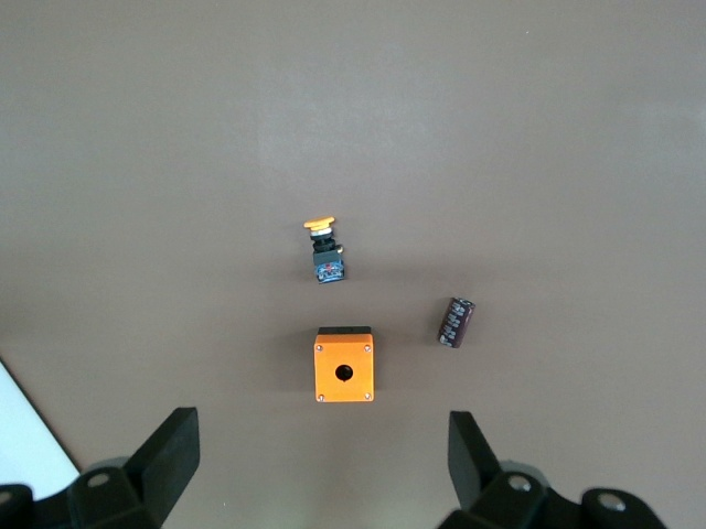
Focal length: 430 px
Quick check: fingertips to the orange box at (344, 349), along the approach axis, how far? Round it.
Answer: 0.35 metres more.
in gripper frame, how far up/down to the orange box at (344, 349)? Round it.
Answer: The gripper should go 0.08 metres down.
